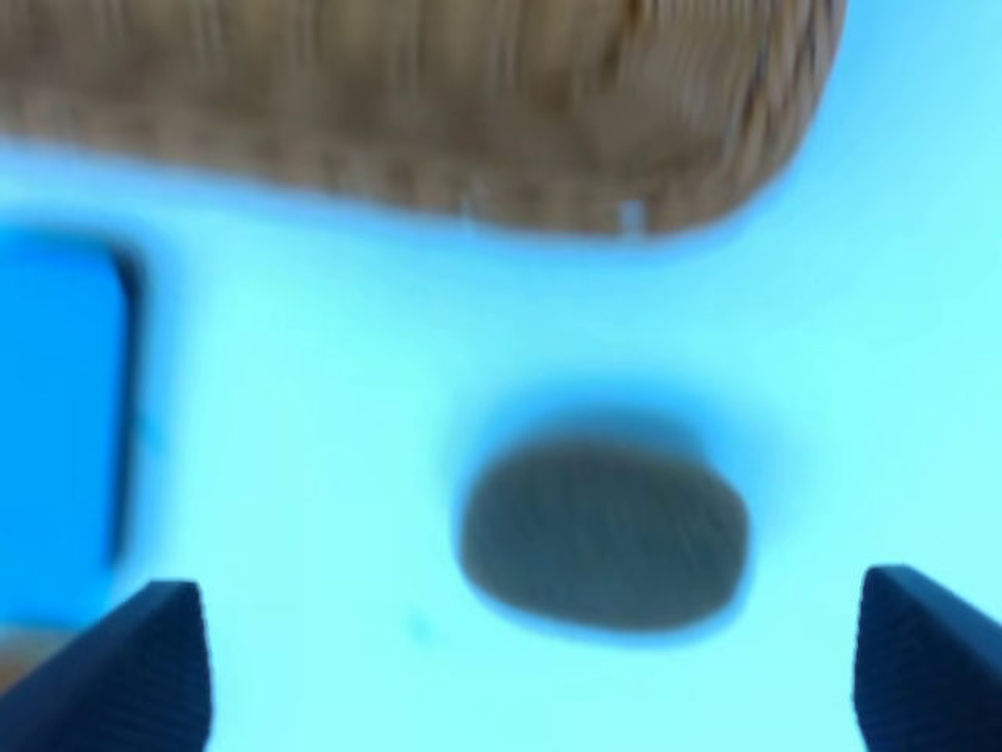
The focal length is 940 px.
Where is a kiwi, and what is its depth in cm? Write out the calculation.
Position in the image: (620, 536)
Edge pixels: (469, 503), (744, 565)
Size in the image = √((744 - 469)² + (565 - 503)²) = 282 px
Real size ≈ 7.5 cm
Depth = focal length × real size / size in the image = 940 × 7.5 / 282 = 25.0 cm
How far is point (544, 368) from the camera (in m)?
0.27
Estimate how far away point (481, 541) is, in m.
0.26
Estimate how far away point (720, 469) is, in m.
0.28
